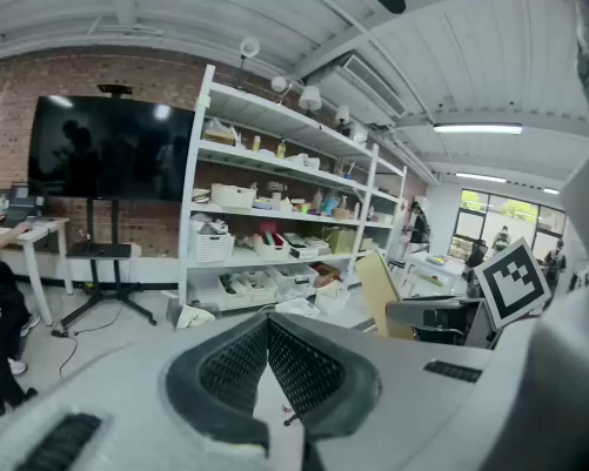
**Which object lies further away from the lens, the point at <167, 253> or the point at <122, 197>?**
point at <167, 253>

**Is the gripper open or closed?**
The gripper looks closed, with its fingertips meeting.

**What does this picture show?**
It shows a wide-angle view from a gripper of a bright workshop-like room with a large screen on a stand and white shelves full of bins and assorted items.

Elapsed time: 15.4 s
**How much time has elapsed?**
The elapsed time is 15.4 s.

**Estimate depth: the point at <310, 147>. Answer in feet. Number only.**
7.1

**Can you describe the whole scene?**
A gripper with dark, textured fingers is in the foreground of a room with a brick wall and a white ceiling. A large dark screen on a wheeled stand is on the left, and tall white shelves holding bins, bottles and other items stand in the middle. On the right are a black-and-white square marker, a white table, some people and large windows.

**Who is nearer to the camera, the point at <349, 140> or the point at <139, 207>?**
point at <139, 207>

**If I'm looking through this camera, how far away is the container seen at <379, 291> (feet)? Number only.**
0.9

